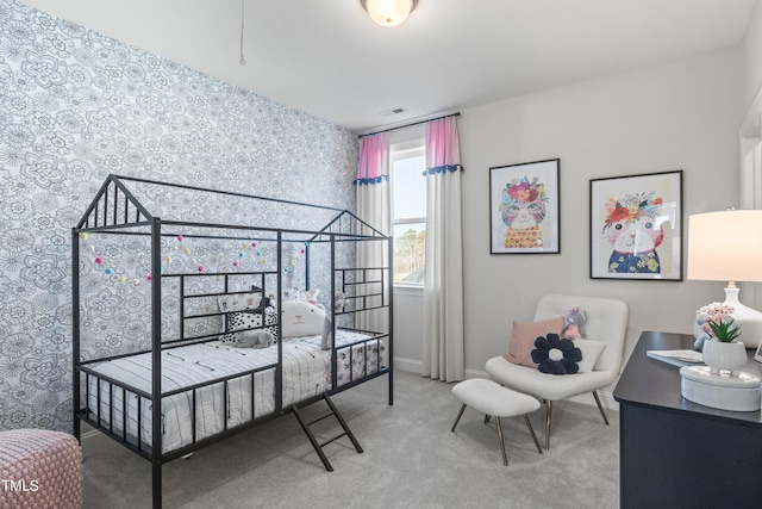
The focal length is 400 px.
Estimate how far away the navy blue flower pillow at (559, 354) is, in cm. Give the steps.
Edge pixels: (530, 354), (582, 354)
Real span ≈ 35.0 cm
Apparent span = 582 − 530 = 52 px
Depth = focal length × real span / apparent span = 400 × 35.0 / 52 = 269.2 cm
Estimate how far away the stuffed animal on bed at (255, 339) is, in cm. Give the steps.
Edge pixels: (235, 340), (275, 340)
Real span ≈ 27.2 cm
Apparent span = 275 − 235 = 40 px
Depth = focal length × real span / apparent span = 400 × 27.2 / 40 = 272.0 cm
